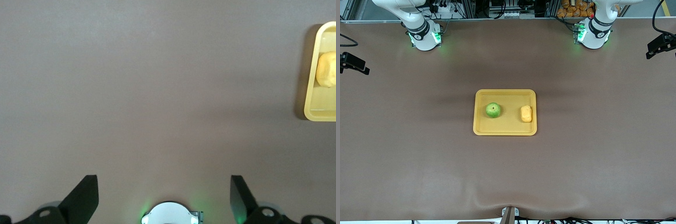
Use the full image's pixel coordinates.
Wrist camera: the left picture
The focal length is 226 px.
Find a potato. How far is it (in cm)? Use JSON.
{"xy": [331, 69], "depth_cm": 56.5}
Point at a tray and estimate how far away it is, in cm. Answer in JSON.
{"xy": [311, 116], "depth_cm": 61.5}
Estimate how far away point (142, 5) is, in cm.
57.4
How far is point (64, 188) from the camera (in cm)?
71.6
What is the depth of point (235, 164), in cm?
67.4
